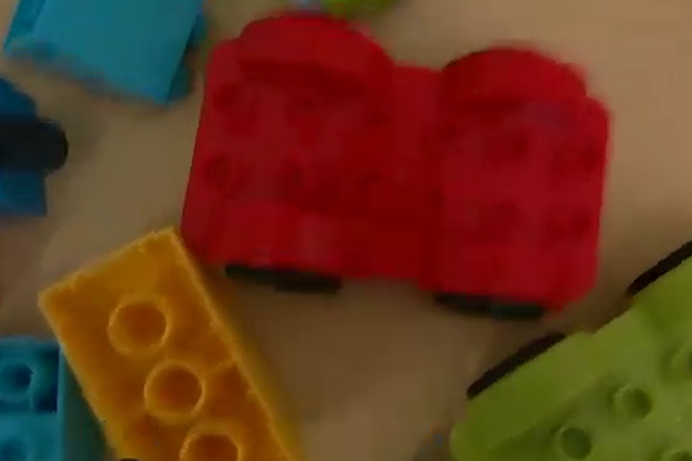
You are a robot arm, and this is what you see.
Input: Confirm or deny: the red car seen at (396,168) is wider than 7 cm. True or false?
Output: False.
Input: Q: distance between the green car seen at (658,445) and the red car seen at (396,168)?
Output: 8 cm.
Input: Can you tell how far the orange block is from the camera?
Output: 13 cm.
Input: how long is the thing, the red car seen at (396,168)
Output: 10 cm.
